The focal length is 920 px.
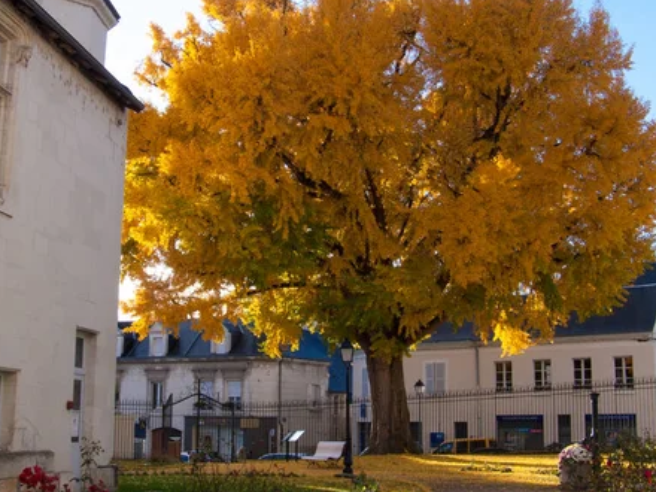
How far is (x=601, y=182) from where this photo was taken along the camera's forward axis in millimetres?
21153

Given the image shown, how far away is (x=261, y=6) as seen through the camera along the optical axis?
2321 cm

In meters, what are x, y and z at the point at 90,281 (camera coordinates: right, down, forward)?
(-3.65, 0.54, 13.99)

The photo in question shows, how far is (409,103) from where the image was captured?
2186cm

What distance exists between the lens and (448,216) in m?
20.3

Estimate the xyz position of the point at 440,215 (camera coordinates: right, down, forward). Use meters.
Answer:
(2.51, -0.68, 20.56)

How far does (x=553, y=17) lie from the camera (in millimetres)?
21781

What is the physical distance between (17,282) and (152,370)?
36628mm

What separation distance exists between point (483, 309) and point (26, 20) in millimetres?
14355

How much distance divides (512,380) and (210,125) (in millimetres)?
24983

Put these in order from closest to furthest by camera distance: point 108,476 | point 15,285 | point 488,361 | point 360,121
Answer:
1. point 15,285
2. point 108,476
3. point 360,121
4. point 488,361

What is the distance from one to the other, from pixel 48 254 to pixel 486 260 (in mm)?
10633

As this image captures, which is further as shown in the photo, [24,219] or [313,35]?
[313,35]

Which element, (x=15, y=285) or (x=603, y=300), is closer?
(x=15, y=285)

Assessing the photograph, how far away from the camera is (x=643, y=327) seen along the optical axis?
38.6 m

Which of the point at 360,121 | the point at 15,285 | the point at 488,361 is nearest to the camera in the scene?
the point at 15,285

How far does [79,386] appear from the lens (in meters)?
14.1

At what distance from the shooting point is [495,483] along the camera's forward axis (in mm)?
18118

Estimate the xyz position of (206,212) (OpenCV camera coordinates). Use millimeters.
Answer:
(-2778, -767, 20928)

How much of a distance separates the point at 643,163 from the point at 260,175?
9.15m

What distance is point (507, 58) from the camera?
2106 centimetres

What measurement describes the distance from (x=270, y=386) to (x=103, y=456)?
31.5m

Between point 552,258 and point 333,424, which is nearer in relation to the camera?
point 552,258
